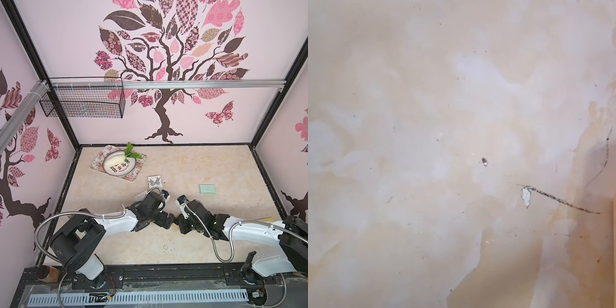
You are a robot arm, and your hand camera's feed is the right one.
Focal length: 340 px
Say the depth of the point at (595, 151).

14.2 cm.

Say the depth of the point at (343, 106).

13.1 cm.

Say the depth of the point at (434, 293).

12.0 cm.

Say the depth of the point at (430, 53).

14.0 cm.

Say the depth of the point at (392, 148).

13.0 cm.

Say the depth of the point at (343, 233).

12.0 cm.

